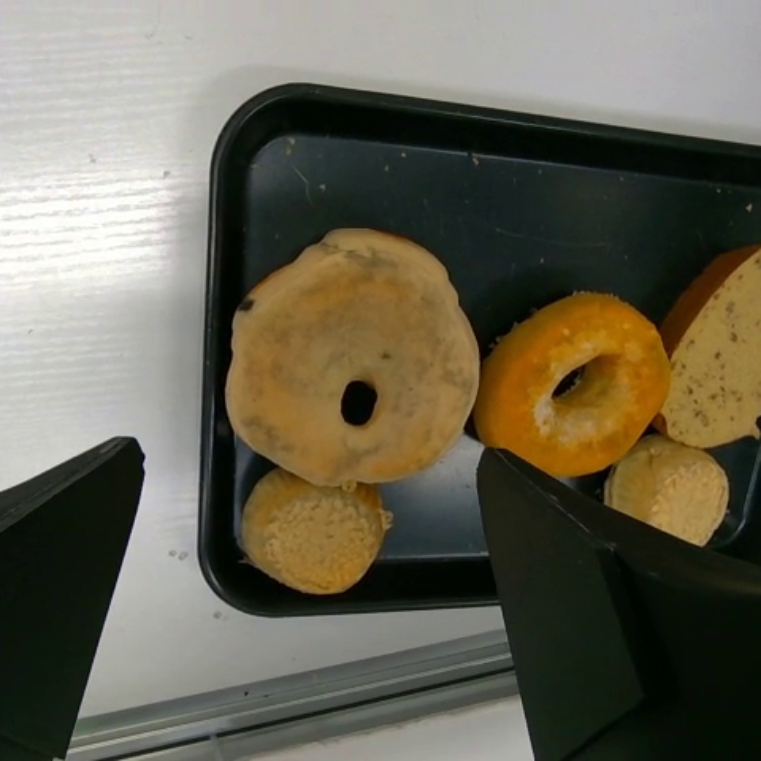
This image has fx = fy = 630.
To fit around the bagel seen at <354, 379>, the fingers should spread 10 cm.
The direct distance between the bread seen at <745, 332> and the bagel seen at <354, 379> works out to 21 cm.
